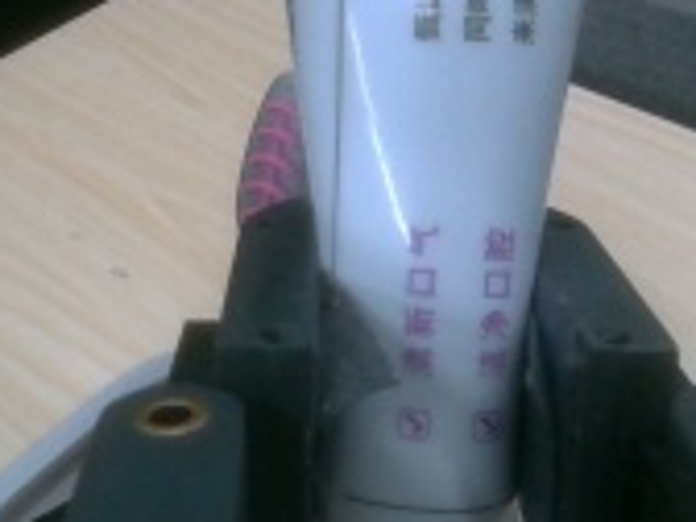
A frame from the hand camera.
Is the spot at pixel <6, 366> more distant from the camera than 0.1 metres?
Yes.
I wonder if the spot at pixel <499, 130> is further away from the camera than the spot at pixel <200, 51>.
No.
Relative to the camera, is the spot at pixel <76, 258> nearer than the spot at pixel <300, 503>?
No.
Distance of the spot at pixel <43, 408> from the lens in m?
Looking through the camera, the spot at pixel <43, 408> is about 0.313 metres away.
